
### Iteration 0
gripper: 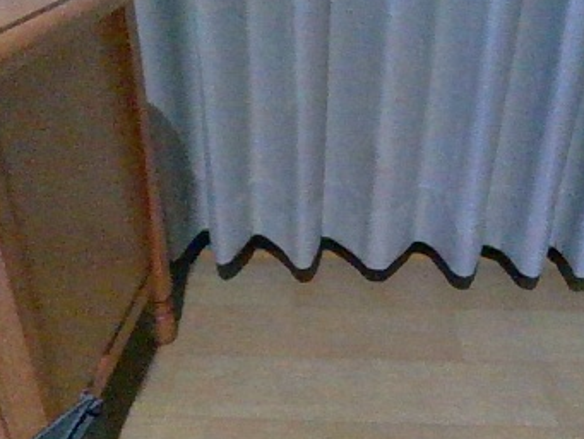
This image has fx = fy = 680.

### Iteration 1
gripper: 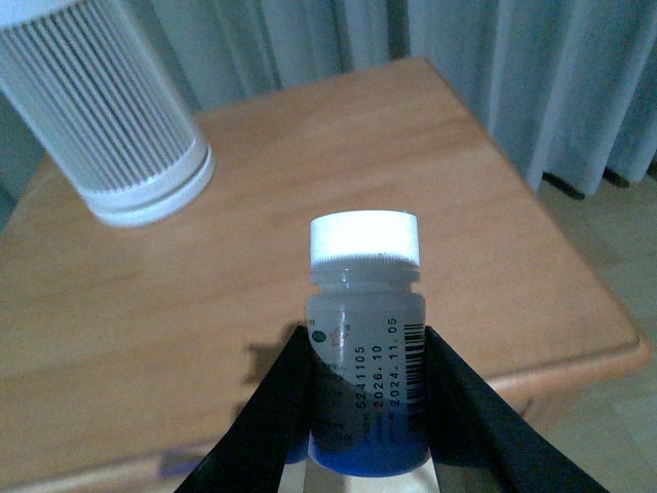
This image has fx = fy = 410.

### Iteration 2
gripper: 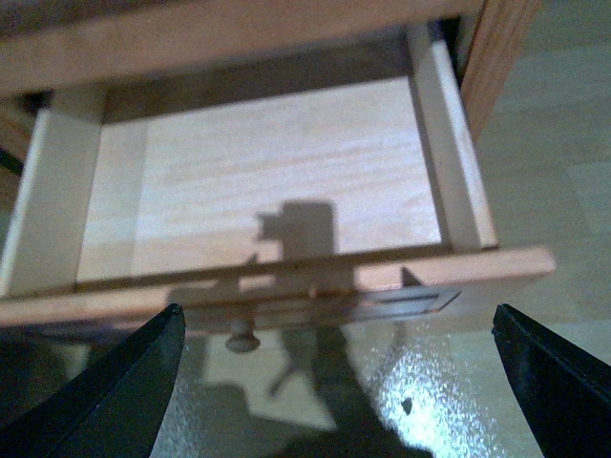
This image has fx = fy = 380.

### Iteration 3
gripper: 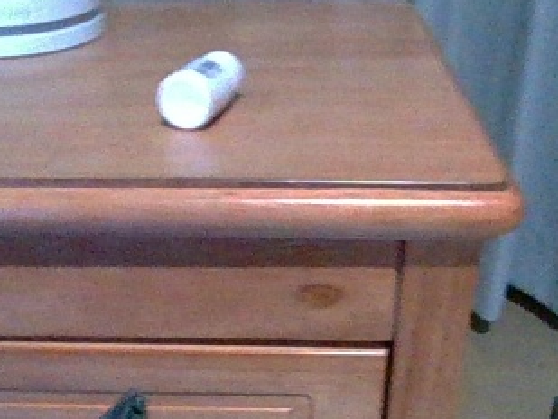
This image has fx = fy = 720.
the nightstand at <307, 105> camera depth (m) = 0.420
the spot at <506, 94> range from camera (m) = 0.896
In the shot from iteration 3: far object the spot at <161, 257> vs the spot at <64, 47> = spot at <64, 47>
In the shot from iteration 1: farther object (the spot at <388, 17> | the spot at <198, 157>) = spot at <388, 17>
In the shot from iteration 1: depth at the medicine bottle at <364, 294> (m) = 0.087
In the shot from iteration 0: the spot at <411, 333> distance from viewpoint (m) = 1.010
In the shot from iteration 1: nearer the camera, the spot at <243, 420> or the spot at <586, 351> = spot at <243, 420>
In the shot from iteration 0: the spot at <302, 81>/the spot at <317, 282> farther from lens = spot at <317, 282>
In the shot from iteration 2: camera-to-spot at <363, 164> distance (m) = 0.345
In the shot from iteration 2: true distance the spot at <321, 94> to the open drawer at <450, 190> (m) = 0.166
